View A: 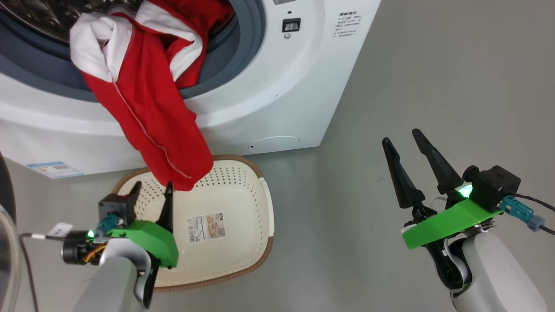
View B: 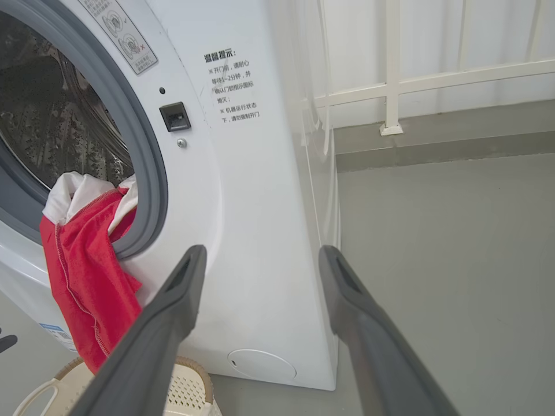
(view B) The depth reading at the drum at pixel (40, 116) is 47.1 centimetres.
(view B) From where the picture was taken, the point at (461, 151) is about 83.4 centimetres away.
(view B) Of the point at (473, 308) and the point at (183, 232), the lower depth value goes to the point at (183, 232).
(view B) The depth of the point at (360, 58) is 81.8 centimetres.
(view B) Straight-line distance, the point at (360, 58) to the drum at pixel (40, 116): 79.6 centimetres.
